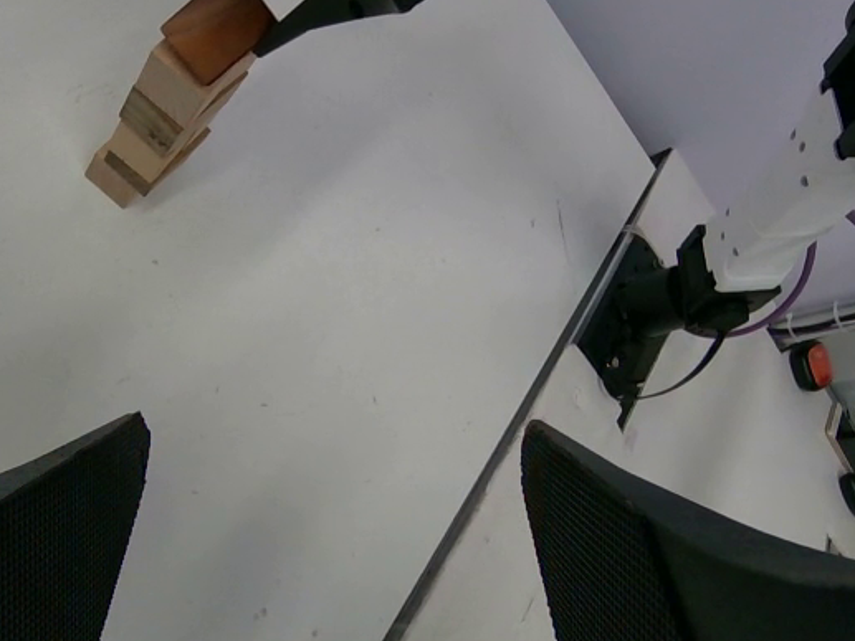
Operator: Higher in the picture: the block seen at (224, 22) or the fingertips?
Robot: the block seen at (224, 22)
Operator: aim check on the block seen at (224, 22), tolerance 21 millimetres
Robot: nope
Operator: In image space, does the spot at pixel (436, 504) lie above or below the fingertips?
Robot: below
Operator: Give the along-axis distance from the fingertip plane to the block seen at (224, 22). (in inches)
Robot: 7.9 inches
